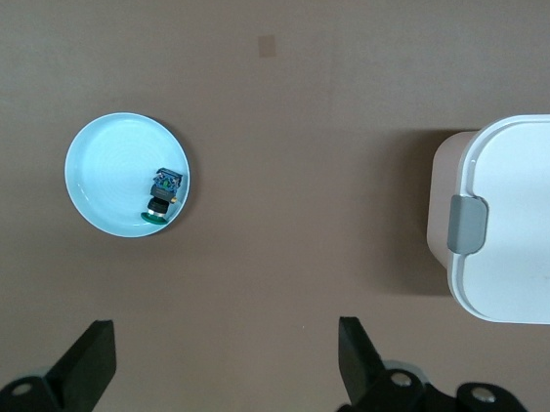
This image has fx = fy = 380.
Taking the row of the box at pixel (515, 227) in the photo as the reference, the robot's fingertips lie below it.
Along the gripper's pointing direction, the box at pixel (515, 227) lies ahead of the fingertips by 24.4 centimeters.
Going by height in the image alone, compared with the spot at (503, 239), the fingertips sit lower.
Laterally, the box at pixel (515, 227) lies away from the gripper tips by 29.4 centimeters to the right.
